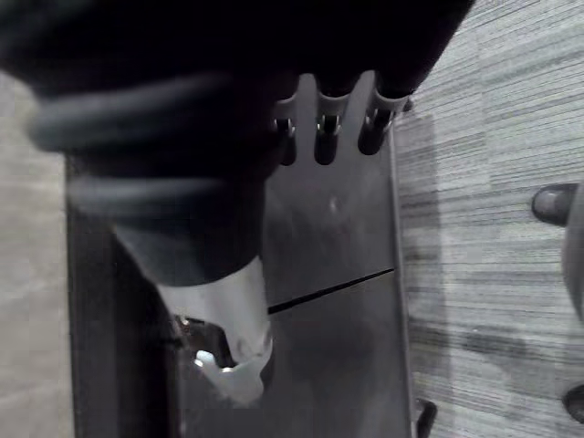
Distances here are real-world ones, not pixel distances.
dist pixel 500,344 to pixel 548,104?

0.432 m

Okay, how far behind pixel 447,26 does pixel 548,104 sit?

0.399 m

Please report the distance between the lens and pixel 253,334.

0.068 m

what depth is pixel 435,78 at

0.577 m

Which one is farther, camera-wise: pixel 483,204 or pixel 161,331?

pixel 483,204

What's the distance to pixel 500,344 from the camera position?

0.502 m

